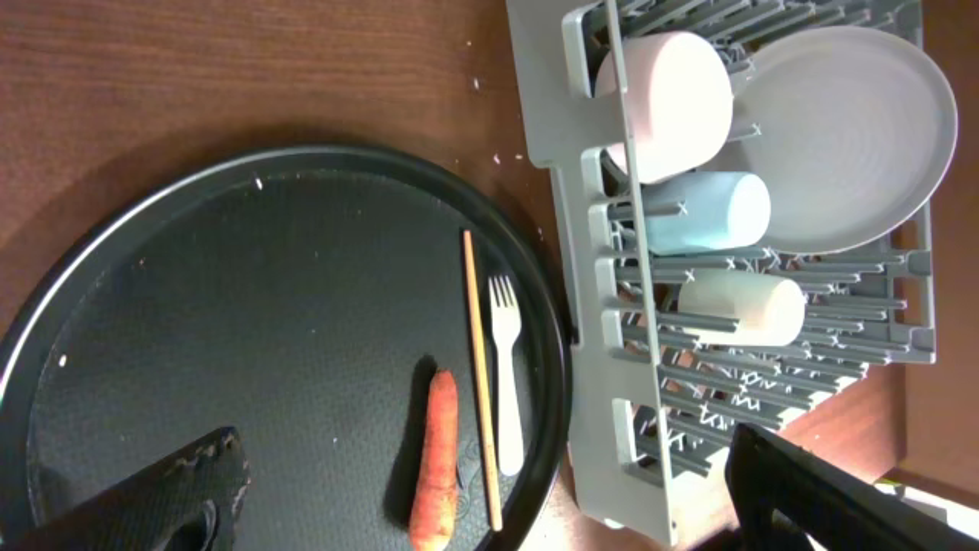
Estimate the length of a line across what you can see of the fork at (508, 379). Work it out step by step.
True size ≈ 16.1 cm
Opposite edges: (504, 276), (512, 474)
Size in the image = √((512 - 504)² + (474 - 276)²) = 198 px
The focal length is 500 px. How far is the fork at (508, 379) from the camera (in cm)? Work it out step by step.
Distance from the camera = focal length × true size / size in the image = 500 × 16.1 / 198 = 40.7 cm
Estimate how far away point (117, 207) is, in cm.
27.4
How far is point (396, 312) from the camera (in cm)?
35.6
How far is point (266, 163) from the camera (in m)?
0.298
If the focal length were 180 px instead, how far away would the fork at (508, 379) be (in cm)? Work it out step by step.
Distance from the camera = focal length × true size / size in the image = 180 × 16.1 / 198 = 14.6 cm
